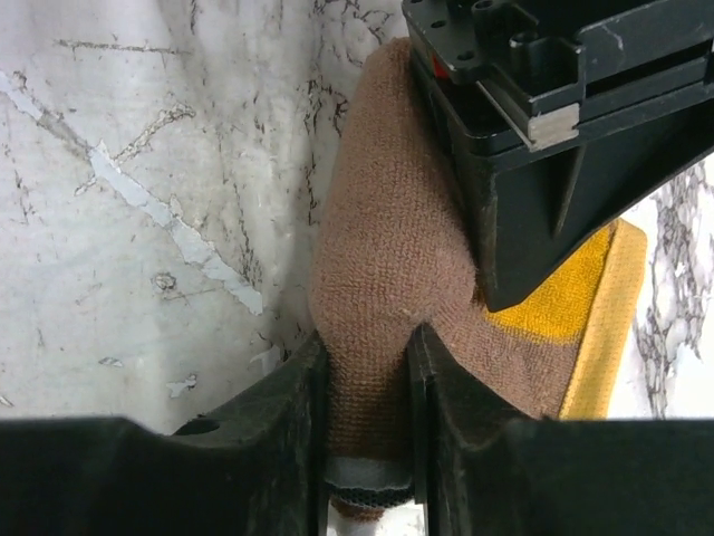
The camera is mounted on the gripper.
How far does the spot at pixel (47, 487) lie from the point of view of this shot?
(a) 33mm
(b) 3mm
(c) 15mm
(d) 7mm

a

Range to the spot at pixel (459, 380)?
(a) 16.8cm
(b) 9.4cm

b

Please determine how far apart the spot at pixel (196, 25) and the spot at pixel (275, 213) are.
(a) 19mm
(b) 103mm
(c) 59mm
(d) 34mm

c

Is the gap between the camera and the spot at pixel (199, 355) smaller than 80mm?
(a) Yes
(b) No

b

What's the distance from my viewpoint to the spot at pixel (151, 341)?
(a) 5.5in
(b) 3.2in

a

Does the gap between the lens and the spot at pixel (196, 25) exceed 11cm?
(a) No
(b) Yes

b

